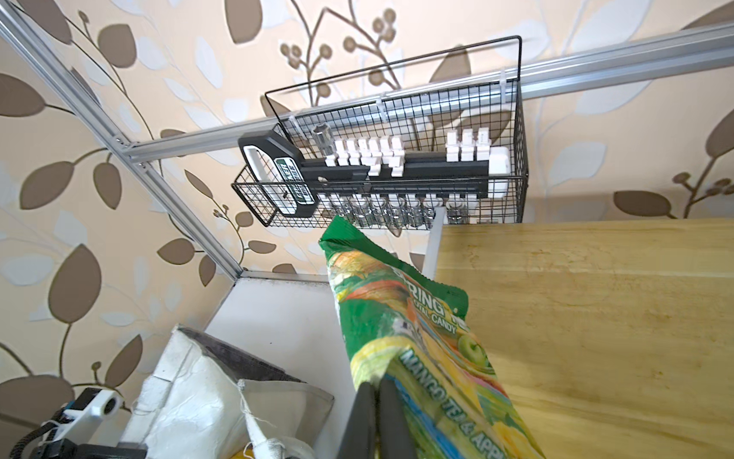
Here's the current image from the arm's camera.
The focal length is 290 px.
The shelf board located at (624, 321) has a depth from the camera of 20.4 centimeters.
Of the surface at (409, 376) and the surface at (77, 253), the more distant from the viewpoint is the surface at (77, 253).
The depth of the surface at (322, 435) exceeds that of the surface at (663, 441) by 38.3 centimeters.
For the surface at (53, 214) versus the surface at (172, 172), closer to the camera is the surface at (53, 214).
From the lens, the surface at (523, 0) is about 31.6 centimeters away.
